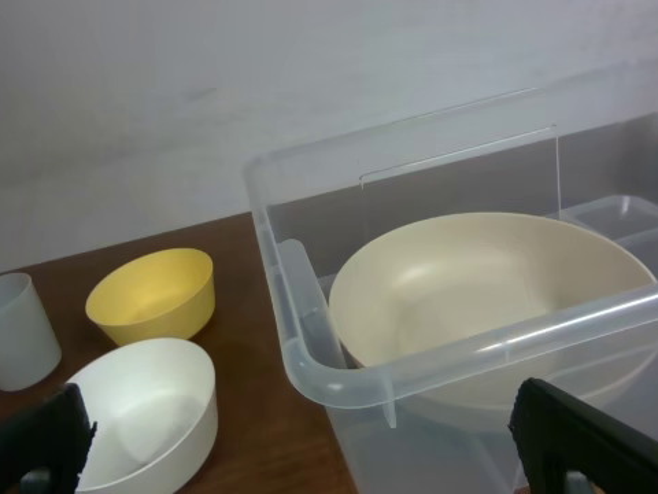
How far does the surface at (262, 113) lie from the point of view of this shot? 0.575m
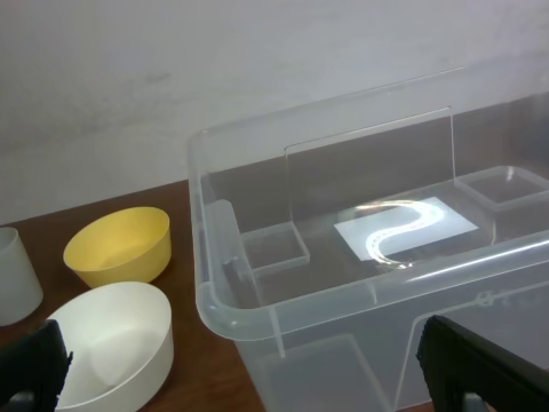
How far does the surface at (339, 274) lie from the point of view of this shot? 0.359m
